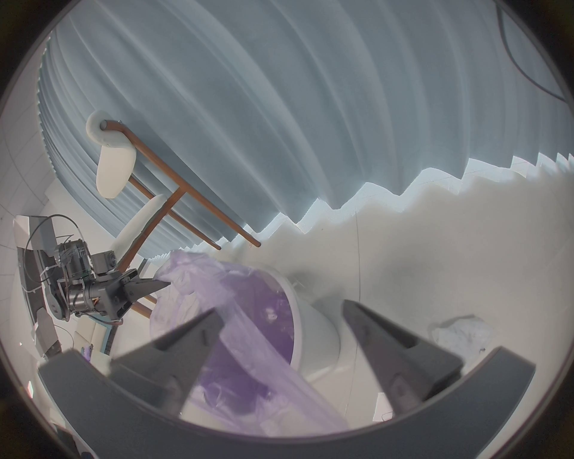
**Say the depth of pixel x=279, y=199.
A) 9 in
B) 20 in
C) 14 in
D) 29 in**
B) 20 in

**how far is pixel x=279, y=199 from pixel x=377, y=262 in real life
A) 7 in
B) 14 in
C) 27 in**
B) 14 in

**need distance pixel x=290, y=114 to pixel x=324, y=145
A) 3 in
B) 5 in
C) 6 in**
B) 5 in

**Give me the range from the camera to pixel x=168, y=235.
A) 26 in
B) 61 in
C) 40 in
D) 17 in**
C) 40 in

